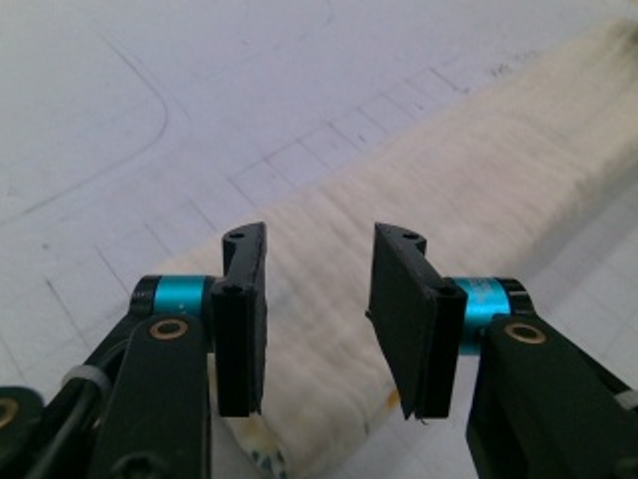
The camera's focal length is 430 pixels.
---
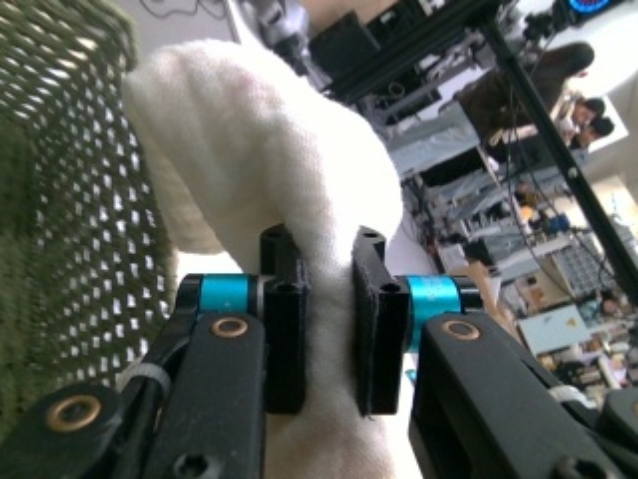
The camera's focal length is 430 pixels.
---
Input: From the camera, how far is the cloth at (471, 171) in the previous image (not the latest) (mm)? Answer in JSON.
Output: {"value_mm": 188}
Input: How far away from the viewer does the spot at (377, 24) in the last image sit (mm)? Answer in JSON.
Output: {"value_mm": 2766}
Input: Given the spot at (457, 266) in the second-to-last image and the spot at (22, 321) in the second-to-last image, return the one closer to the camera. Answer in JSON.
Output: {"value": "spot at (22, 321) in the second-to-last image"}
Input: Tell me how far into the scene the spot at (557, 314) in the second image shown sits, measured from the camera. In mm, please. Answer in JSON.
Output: {"value_mm": 4748}
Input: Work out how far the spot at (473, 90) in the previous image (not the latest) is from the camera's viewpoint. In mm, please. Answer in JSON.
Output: {"value_mm": 243}
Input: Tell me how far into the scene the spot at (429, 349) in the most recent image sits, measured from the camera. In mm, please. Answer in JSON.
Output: {"value_mm": 72}
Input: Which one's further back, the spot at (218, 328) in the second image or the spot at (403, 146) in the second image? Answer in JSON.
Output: {"value": "spot at (403, 146) in the second image"}
